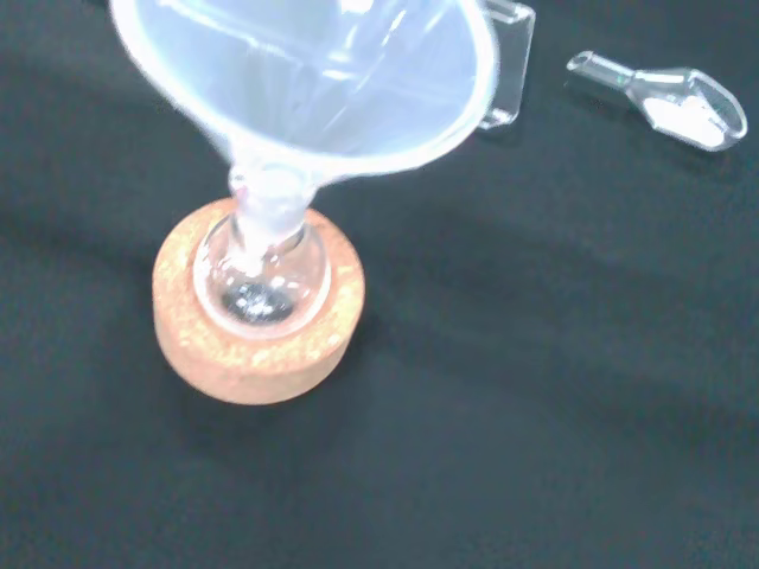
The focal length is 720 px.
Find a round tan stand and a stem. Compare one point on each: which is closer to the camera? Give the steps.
Round tan stand: at (235, 370), depth: about 25.3 cm
Stem: at (586, 64), depth: about 41.7 cm
Depths: 25.3 < 41.7
Closer to the camera: round tan stand
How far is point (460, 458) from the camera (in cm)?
28.7
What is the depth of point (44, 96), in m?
0.328
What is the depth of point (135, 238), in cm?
30.2
